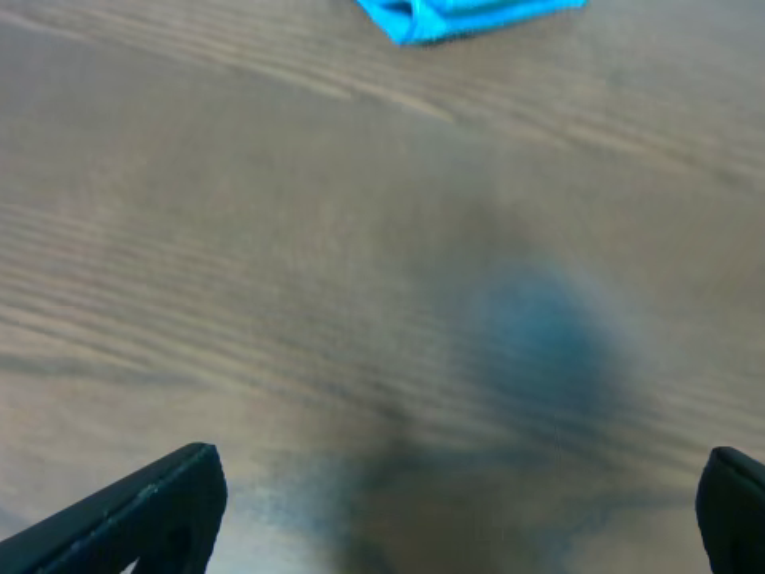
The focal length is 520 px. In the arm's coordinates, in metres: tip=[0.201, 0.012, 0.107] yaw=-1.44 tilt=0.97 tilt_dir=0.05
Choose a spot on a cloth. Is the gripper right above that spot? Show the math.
Cloth: at (432, 26)
Where the gripper would land: (413, 526)
Gap right in the image ≈ -0.004 m
Gap up in the image ≈ 0.278 m
Image right, in the arm's axes = (cos(yaw), sin(yaw)) = (cos(-1.44), sin(-1.44)) = (0.130, -0.991)
Image up, in the arm's axes = (-sin(yaw), cos(yaw)) = (0.991, 0.130)
Move = gap right × image right + gap up × image up = -0.004 × (0.130, -0.991) + 0.278 × (0.991, 0.130) = (0.275, 0.040) m
Target = tip + move = (0.201, 0.012) + (0.275, 0.040) = (0.476, 0.052) m
Length of the move = √(0.275² + 0.040²) = 0.278 m
Lined up (within 0.02 m)? 0.278 ≥ 0.02, so no
